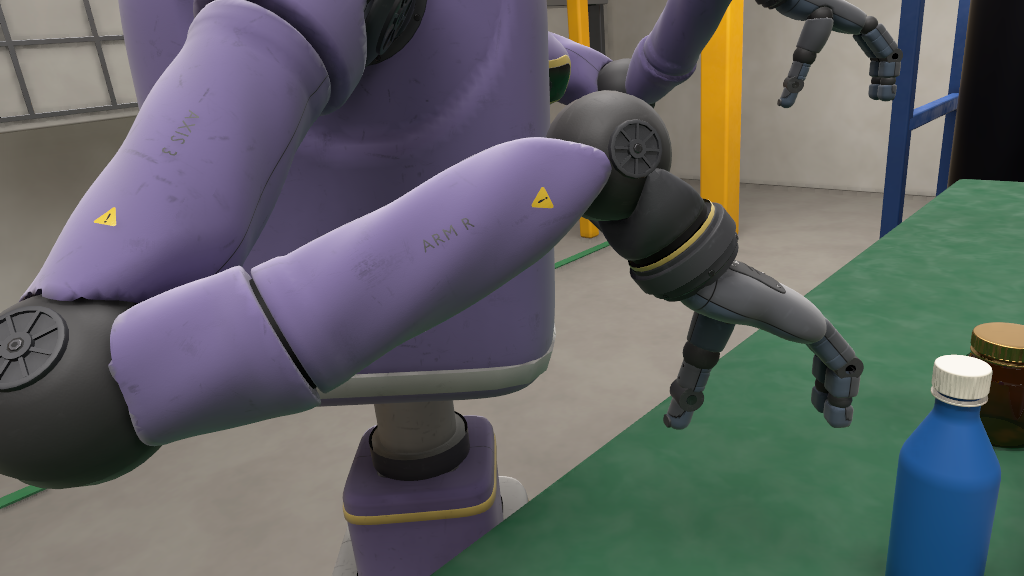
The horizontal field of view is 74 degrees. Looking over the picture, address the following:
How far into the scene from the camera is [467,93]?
55.0 cm

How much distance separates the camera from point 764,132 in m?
5.387

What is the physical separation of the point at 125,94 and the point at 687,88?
4309 millimetres

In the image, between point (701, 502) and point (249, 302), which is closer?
point (249, 302)

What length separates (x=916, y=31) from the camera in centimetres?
231.3

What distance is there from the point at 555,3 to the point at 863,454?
4067 mm

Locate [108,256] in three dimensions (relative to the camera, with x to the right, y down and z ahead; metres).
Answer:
(-0.185, -0.014, 0.312)

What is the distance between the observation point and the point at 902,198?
2.522 meters

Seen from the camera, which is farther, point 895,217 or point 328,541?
point 895,217

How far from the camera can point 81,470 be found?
0.293 metres

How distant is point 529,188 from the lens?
334 millimetres

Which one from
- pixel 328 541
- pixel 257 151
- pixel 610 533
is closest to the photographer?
pixel 257 151

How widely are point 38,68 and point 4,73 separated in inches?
4.53

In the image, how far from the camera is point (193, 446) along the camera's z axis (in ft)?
7.971

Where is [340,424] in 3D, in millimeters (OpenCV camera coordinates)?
(-626, 498, 2483)

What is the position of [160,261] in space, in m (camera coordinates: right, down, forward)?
(-0.166, -0.013, 0.321)

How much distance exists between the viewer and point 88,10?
272.9 cm

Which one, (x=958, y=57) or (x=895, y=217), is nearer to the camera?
(x=895, y=217)

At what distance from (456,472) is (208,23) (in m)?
0.603

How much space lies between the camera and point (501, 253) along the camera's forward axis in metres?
0.334

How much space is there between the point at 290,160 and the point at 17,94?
2921mm

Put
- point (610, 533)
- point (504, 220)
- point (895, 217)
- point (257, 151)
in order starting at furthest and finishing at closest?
1. point (895, 217)
2. point (610, 533)
3. point (257, 151)
4. point (504, 220)

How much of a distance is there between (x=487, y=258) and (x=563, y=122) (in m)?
0.088
